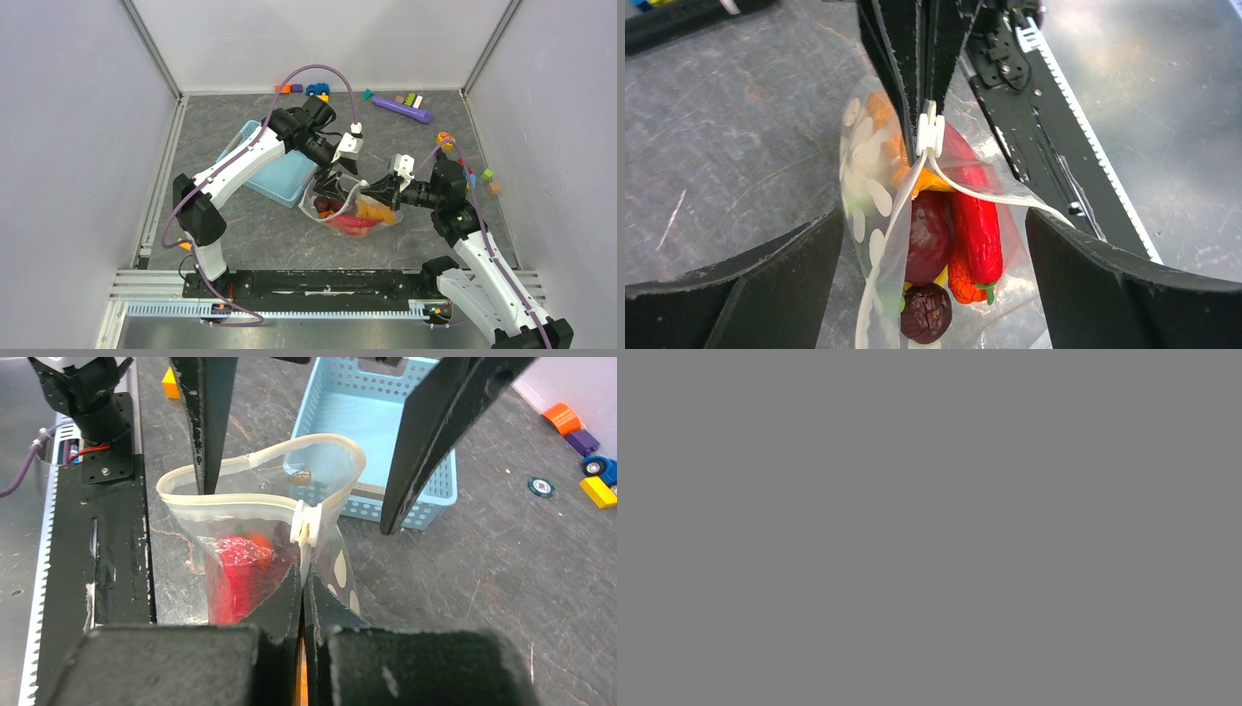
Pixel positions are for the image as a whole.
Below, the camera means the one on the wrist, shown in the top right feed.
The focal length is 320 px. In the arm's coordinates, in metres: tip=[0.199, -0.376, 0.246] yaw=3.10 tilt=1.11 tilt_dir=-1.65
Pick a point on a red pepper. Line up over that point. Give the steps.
Red pepper: at (978, 226)
Spot straight below the gripper: (925, 227)
Error right in the image ≈ 0.040 m
Error up in the image ≈ 0.001 m
Image right, in the arm's axes = (cos(yaw), sin(yaw)) = (cos(3.10), sin(3.10)) = (-0.999, 0.042)
Image up, in the arm's axes = (-sin(yaw), cos(yaw)) = (-0.042, -0.999)
Move = error right · image right + error up · image up = 0.040 · (-0.999, 0.042) + 0.001 · (-0.042, -0.999) = (-0.040, 0.001) m
New position = tip + move = (0.199, -0.376) + (-0.040, 0.001) = (0.159, -0.375) m
Length of the move = √((-0.040)² + 0.001²) = 0.040 m
Already lined up (within 0.02 m)? 0.040 ≥ 0.02, so no
